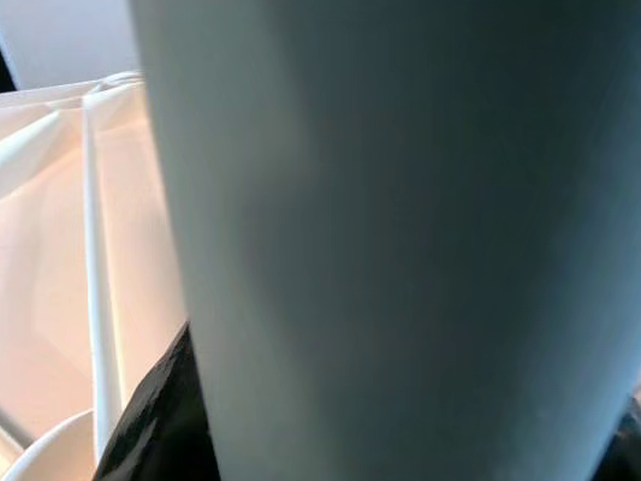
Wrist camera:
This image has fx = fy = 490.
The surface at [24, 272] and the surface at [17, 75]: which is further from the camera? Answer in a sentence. Measured from the camera, the farther of the surface at [24, 272] and the surface at [17, 75] is the surface at [17, 75].
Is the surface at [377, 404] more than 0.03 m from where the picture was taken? Yes.
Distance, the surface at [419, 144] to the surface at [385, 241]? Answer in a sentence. Measured point to point, the surface at [419, 144] and the surface at [385, 241] are 0.010 m apart.
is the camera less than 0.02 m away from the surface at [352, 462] No.
